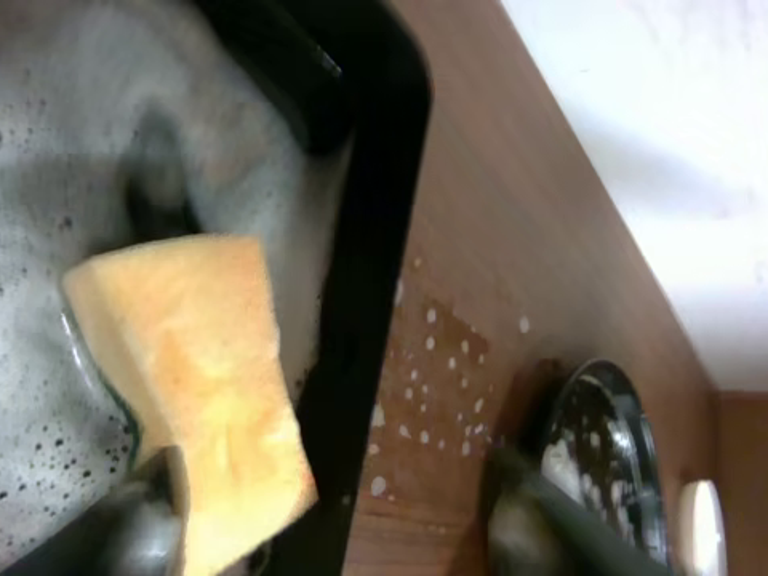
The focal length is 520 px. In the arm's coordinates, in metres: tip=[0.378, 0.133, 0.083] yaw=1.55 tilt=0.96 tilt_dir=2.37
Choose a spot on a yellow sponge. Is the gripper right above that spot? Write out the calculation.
Yellow sponge: at (197, 383)
Going straight down, the gripper lands at: (122, 435)
Error right in the picture ≈ 0.006 m
Error up in the picture ≈ 0.016 m
Picture right, in the arm's axes = (cos(yaw), sin(yaw)) = (cos(1.55), sin(1.55)) = (0.021, 1.000)
Picture up, in the arm's axes = (-sin(yaw), cos(yaw)) = (-1.000, 0.021)
Move = error right × picture right + error up × picture up = 0.006 × (0.021, 1.000) + 0.016 × (-1.000, 0.021) = (-0.016, 0.006) m
New position = tip + move = (0.378, 0.133) + (-0.016, 0.006) = (0.362, 0.139) m
Length of the move = √((-0.016)² + 0.006²) = 0.017 m
Lined up (within 0.02 m)? 0.017 < 0.02, so yes
